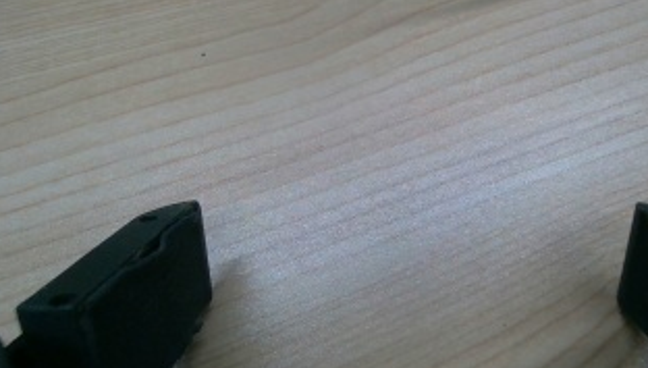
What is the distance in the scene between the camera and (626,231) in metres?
0.100

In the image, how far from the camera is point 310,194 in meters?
0.112

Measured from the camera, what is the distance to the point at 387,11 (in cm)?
13.9

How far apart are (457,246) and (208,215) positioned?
0.060 metres

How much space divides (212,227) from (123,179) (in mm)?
28

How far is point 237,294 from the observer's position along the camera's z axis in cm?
10.2

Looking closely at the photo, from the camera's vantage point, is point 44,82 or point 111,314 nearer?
point 111,314

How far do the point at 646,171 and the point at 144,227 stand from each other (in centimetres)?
11.5

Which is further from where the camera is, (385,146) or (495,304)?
(385,146)

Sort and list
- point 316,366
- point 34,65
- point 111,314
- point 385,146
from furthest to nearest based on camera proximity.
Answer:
1. point 34,65
2. point 385,146
3. point 316,366
4. point 111,314

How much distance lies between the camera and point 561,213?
103mm

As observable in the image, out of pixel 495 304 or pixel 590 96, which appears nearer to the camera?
pixel 495 304

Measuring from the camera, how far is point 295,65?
0.430ft

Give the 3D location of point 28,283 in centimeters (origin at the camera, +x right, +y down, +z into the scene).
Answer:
(-6.6, 2.3, 10.7)

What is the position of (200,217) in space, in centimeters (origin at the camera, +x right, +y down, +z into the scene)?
(-2.3, 0.6, 8.6)

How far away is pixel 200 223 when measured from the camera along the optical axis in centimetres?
8.6

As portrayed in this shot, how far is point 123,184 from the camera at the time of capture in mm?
118

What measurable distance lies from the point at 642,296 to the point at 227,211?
0.294 feet

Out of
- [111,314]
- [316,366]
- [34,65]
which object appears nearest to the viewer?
[111,314]

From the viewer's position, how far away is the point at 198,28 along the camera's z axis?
14.1 cm

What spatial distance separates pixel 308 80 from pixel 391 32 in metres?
0.030

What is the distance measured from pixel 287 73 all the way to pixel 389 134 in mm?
35

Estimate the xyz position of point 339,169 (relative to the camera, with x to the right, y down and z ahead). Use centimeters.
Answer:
(0.4, -0.4, 11.4)
